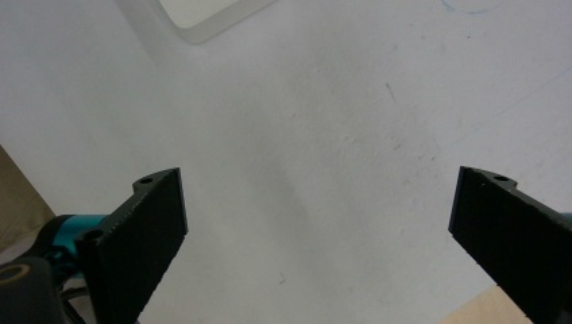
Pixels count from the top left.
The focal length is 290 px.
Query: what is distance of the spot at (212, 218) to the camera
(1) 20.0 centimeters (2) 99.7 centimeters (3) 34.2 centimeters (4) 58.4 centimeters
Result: (1)
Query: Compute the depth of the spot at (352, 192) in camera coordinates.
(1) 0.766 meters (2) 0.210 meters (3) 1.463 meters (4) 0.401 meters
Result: (2)
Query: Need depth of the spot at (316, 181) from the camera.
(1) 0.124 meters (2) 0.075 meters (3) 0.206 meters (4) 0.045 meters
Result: (3)
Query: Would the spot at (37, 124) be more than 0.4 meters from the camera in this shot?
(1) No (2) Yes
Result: (1)
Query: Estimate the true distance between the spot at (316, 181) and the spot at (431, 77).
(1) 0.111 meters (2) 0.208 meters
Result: (1)
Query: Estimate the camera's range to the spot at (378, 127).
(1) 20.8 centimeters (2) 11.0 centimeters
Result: (1)
